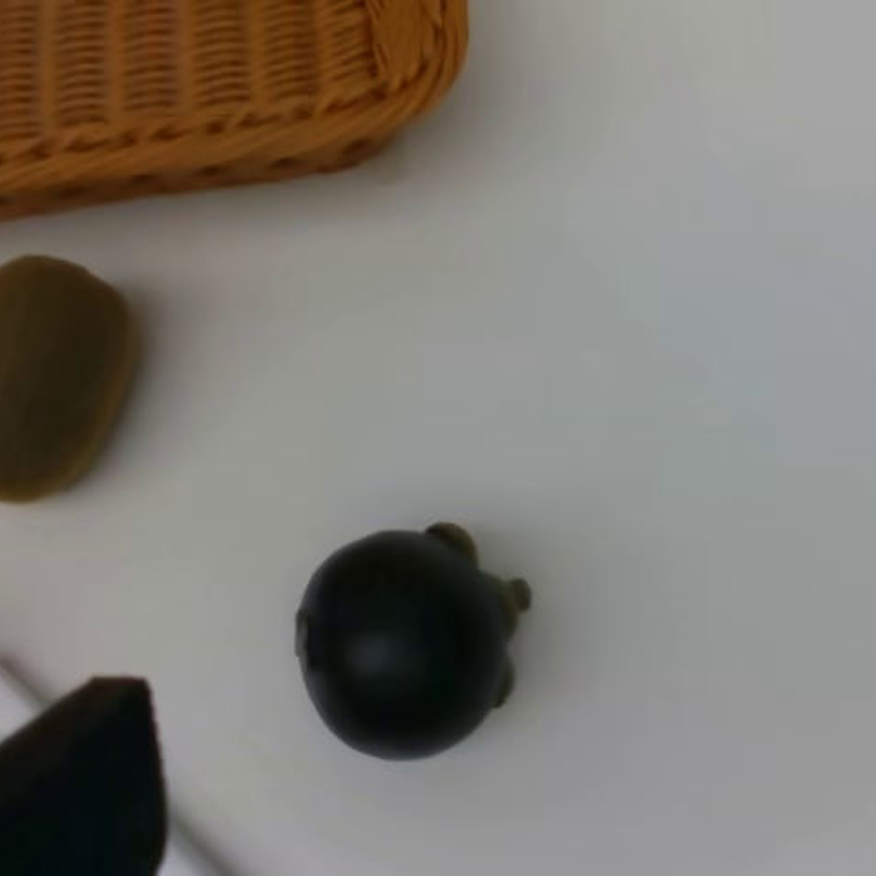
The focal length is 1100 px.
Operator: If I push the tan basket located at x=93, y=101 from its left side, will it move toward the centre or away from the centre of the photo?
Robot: Toward the centre
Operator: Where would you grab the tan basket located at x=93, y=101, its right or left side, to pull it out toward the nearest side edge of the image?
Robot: Left
